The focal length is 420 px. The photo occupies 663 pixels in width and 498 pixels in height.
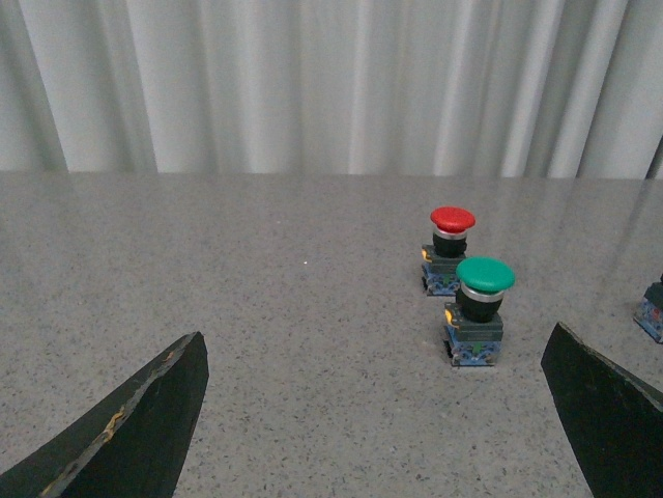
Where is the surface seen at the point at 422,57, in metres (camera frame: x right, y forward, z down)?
(0.137, 0.618, -0.297)

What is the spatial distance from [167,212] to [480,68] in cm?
49.7

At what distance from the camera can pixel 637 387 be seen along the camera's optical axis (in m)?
0.078

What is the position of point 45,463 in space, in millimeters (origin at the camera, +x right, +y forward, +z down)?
(-42, 61, 31)

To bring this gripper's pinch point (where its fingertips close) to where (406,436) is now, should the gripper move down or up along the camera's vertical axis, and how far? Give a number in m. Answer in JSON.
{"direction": "down", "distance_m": 0.089}

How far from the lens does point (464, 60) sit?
597mm

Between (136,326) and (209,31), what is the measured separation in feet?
1.547

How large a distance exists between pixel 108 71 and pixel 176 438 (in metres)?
0.708

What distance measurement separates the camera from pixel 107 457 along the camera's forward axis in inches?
2.47

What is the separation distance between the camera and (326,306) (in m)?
0.365

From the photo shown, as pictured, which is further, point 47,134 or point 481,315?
point 47,134

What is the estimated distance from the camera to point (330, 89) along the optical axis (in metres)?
0.642

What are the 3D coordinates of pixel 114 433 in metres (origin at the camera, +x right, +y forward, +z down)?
(-0.035, 0.066, 0.028)

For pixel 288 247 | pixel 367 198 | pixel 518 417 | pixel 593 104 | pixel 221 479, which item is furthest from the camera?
pixel 593 104

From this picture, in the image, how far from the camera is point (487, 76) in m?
0.629

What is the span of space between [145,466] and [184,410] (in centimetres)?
1.4

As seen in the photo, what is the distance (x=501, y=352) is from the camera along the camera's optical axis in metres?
0.316

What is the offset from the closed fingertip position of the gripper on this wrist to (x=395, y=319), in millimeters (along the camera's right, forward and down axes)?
(45, 248, 32)

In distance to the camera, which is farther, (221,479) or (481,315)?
(481,315)

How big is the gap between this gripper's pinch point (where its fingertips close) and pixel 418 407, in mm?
192

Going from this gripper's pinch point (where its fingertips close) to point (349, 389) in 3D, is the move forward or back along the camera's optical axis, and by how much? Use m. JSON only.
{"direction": "forward", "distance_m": 0.181}

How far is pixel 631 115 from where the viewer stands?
0.635m

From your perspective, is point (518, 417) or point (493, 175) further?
point (493, 175)

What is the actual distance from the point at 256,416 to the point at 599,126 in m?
0.698

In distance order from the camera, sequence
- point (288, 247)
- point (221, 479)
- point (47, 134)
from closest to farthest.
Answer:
point (221, 479) → point (288, 247) → point (47, 134)

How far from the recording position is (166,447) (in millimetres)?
80

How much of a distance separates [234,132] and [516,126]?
0.450 meters
